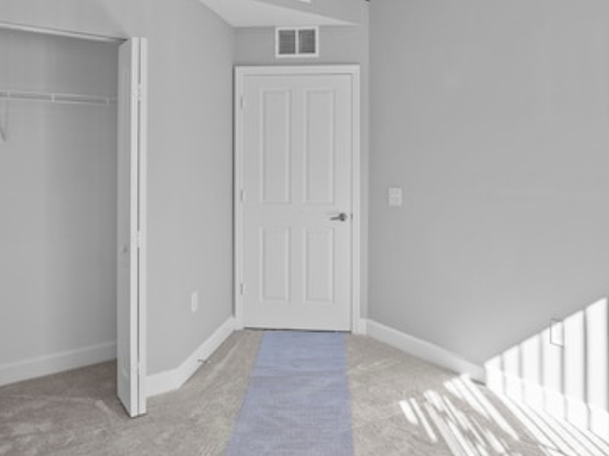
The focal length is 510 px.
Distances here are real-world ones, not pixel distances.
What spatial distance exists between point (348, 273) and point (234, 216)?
3.43 ft

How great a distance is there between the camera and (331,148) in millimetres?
4120

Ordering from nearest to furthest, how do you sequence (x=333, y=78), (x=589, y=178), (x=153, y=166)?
(x=589, y=178)
(x=153, y=166)
(x=333, y=78)

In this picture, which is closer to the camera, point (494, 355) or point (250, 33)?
point (494, 355)

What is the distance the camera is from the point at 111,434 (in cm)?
285

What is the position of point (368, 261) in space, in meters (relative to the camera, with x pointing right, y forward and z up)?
(0.54, 4.18, -0.26)

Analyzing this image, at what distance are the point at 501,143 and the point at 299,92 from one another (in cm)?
171

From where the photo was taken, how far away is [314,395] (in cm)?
321

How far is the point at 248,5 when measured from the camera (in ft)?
11.5

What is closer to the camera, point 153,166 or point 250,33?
point 153,166

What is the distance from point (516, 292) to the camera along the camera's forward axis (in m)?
3.09

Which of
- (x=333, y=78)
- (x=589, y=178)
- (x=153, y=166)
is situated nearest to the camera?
(x=589, y=178)

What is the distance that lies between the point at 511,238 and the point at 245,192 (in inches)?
84.3

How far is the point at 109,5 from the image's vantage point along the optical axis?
2917mm

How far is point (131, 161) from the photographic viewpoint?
2.82 meters

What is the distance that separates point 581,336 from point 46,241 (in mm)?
3332

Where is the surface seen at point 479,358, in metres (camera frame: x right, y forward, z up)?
(1.15, 3.38, -0.84)

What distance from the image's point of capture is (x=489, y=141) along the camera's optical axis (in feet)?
10.3

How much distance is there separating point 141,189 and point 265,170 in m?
1.49

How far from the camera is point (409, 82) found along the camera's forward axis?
3634 mm

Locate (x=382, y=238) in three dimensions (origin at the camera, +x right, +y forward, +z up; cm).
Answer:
(63, 404, -7)

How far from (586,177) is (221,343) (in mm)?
2826

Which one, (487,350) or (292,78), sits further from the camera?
(292,78)
